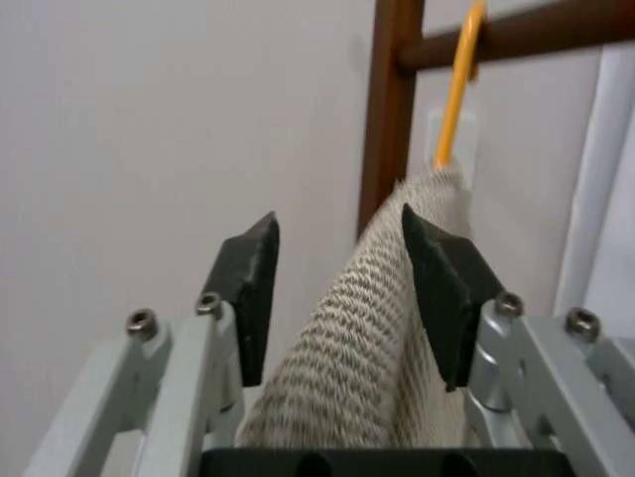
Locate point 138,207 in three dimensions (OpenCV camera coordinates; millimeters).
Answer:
(-242, -32, 440)

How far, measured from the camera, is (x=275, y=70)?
441 mm

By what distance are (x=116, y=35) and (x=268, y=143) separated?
209mm

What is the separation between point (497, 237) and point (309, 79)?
405 mm

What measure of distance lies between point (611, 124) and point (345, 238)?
1.312ft

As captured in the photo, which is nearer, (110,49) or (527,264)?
(110,49)

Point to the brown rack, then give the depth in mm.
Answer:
(392, 109), 297 mm

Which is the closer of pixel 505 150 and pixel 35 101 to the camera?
pixel 35 101

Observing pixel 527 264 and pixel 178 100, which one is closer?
pixel 178 100

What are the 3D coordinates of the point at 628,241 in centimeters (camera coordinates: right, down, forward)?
(44.5, 0.4, 45.2)

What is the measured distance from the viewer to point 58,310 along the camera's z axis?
445mm

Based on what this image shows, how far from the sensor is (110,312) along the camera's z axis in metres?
0.460

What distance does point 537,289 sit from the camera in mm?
624

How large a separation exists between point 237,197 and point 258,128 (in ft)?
0.258

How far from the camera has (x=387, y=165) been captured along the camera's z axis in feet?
1.009

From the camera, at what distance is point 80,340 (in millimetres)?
459

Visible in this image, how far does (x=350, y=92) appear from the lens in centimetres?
46.6

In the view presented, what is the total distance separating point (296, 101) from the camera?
1.492 feet
